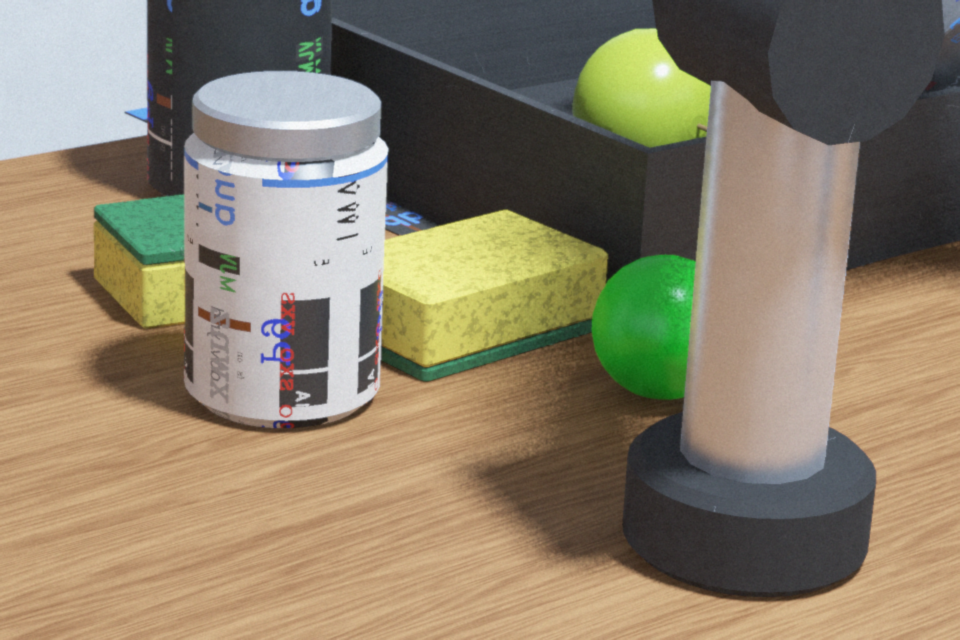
Can you tell how far the jar at pixel (284, 248) is from the camera (inches)?
34.5 inches
How much extra depth does the ball at pixel (647, 325) have over pixel (165, 591) (inches)?
5.2 inches
How far does pixel (10, 209) lie from the point of view of this shot (inches)?
44.2 inches
Taking depth into account, what's the distance between the ball at pixel (647, 325) and the sponge at pixel (484, 293) (inches)?
3.0 inches
